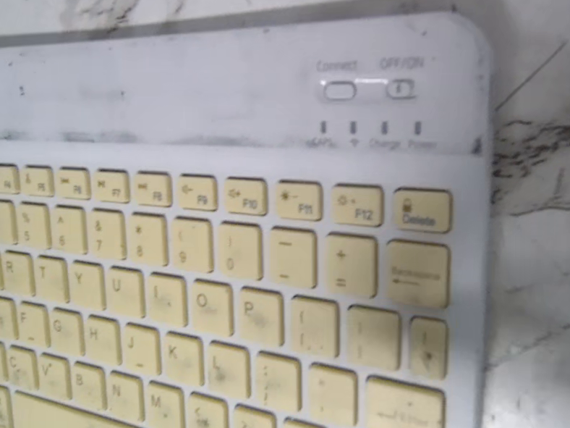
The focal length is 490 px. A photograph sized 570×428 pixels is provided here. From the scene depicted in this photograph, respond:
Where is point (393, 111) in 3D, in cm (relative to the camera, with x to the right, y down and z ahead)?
(2.7, -2.4, 11.7)

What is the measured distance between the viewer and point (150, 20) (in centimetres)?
15.4

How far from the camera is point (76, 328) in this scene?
0.18 m

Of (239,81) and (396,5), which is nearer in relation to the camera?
(396,5)

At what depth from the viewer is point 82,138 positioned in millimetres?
172

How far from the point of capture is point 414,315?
12.0 cm

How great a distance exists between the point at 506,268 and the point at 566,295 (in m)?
0.01

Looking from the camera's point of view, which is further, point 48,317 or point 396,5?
point 48,317

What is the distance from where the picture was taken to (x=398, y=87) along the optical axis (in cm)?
11.6

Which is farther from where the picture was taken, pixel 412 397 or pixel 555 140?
pixel 412 397

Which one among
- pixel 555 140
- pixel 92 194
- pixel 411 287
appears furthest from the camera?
pixel 92 194

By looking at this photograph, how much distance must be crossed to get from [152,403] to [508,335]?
117 mm

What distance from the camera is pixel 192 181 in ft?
0.49

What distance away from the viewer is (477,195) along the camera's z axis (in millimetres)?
108

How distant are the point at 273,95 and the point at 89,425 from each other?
129 mm

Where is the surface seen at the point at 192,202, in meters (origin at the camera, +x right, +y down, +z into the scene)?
(-0.026, -0.003, 0.151)

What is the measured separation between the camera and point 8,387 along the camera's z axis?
210 mm

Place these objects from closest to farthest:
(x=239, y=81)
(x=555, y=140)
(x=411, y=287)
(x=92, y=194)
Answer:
(x=555, y=140), (x=411, y=287), (x=239, y=81), (x=92, y=194)

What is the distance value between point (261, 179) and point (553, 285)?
0.264 ft

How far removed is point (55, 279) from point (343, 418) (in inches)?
4.39

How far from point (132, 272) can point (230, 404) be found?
0.164ft

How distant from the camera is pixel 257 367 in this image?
0.15m

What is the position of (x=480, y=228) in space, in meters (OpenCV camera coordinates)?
(0.047, 0.003, 0.109)
